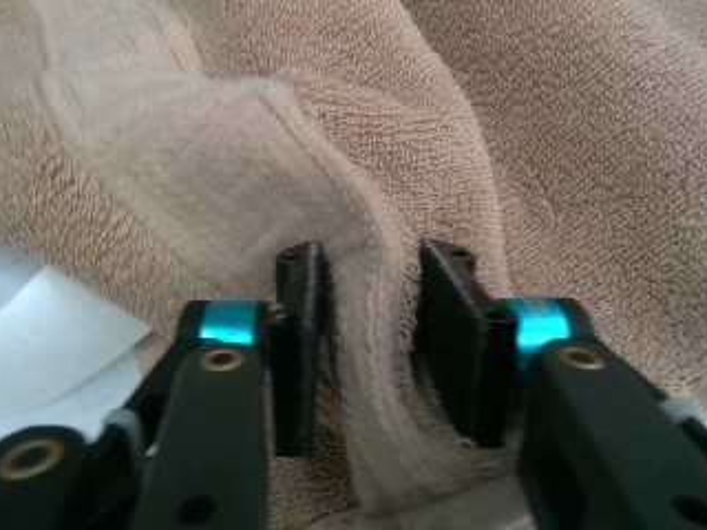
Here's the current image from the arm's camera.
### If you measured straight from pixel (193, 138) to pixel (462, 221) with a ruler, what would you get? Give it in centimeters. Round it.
Best guess: 7 centimeters.

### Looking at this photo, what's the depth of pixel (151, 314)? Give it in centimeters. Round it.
Somewhere near 11 centimeters.

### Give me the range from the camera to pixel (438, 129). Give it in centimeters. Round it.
Estimated at 14 centimeters.

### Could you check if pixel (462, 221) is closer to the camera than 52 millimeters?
No

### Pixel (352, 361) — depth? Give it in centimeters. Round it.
9 centimeters from the camera.

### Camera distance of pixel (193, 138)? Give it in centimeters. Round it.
Somewhere near 12 centimeters.

